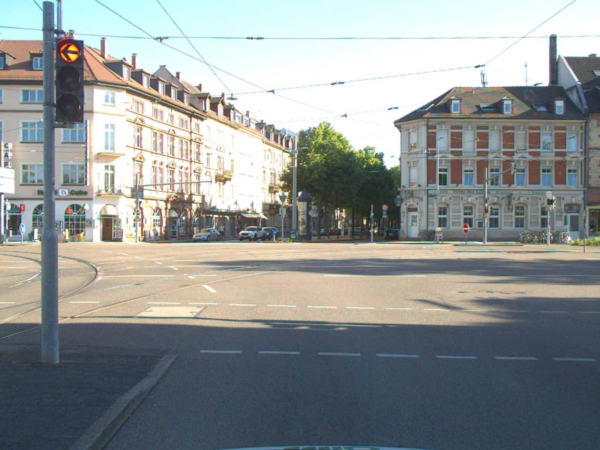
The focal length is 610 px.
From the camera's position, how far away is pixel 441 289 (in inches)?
543

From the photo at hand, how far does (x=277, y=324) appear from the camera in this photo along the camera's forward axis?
892cm

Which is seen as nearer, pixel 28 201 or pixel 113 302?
pixel 113 302

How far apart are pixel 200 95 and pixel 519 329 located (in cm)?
7310

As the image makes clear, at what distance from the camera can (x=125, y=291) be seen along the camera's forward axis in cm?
1231

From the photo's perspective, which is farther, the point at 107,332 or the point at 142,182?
the point at 142,182

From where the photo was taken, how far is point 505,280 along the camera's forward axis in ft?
52.2

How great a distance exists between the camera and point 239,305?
10676mm

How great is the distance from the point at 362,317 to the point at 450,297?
3.35 m

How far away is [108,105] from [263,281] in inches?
1887

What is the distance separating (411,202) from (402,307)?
49.0 metres

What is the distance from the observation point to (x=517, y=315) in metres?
10.2

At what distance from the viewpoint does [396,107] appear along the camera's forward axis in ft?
74.1

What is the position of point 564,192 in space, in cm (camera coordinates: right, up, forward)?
(2535, 291, 5801)

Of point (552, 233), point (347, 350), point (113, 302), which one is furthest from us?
point (552, 233)

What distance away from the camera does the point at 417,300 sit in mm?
11807

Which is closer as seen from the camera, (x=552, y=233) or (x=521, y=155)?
(x=552, y=233)

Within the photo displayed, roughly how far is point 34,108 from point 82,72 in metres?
56.4

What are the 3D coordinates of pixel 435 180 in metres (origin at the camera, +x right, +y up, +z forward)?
(12.96, 4.09, 57.88)

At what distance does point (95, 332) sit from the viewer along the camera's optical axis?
785 cm

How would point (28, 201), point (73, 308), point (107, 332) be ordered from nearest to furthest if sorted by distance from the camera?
point (107, 332), point (73, 308), point (28, 201)

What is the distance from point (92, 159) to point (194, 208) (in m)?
18.3

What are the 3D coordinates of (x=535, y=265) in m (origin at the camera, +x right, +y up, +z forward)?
(8.12, -1.34, 20.92)
